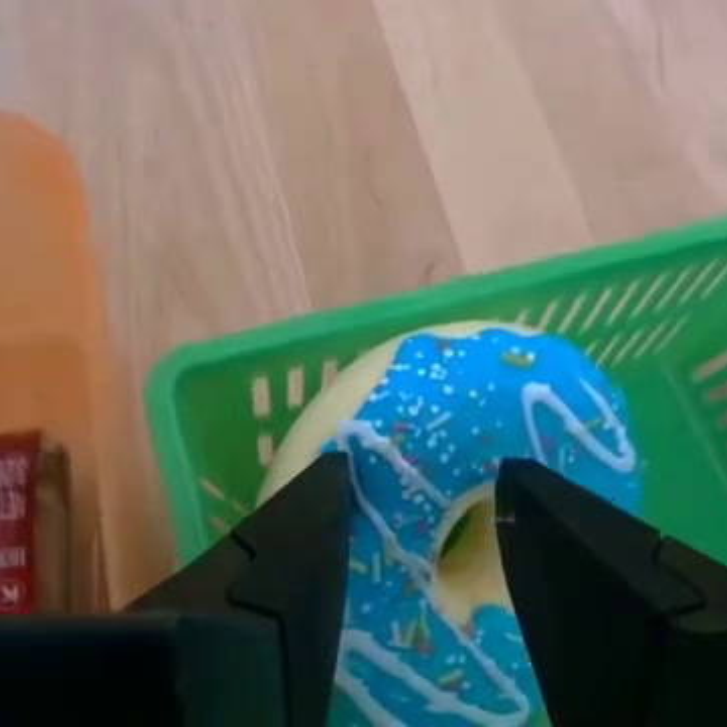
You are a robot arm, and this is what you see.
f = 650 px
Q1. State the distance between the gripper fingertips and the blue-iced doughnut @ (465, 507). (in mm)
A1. 9

